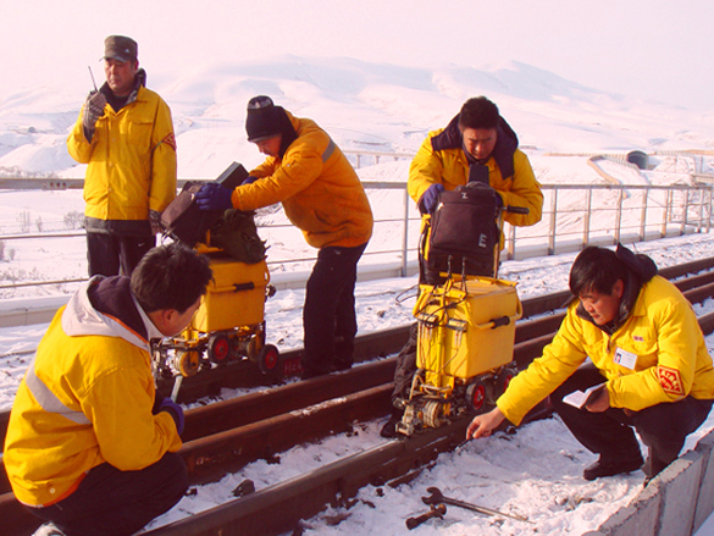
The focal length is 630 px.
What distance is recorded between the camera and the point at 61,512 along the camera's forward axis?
7.80 ft

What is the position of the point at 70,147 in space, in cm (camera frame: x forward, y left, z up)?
(460, 210, 88)

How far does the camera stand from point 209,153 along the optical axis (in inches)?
2103

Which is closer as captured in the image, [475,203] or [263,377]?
[475,203]

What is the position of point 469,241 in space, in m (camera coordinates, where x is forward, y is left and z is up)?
(3.64, -0.65, 0.16)

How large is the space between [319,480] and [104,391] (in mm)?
1457

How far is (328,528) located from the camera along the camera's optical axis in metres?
3.15

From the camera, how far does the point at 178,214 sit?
4.19 m

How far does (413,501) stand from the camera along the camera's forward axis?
3403 mm

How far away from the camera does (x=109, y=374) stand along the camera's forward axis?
7.06 ft

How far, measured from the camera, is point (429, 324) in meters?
3.85

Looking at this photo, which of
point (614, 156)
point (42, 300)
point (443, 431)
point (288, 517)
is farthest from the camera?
point (614, 156)

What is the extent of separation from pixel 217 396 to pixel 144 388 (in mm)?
2536

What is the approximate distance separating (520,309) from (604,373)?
2.56 feet

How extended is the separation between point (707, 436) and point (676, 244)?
13.9 metres

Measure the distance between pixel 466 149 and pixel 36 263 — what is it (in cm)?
1090

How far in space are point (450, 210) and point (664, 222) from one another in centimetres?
1611

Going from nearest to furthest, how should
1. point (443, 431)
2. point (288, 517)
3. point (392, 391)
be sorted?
point (288, 517) → point (443, 431) → point (392, 391)

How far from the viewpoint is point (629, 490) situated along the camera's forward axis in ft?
11.3

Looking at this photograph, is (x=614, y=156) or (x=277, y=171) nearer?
(x=277, y=171)

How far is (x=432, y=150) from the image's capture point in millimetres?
4306

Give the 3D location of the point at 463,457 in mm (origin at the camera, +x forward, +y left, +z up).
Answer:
(3975, -673, -1198)

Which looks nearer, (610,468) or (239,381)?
(610,468)
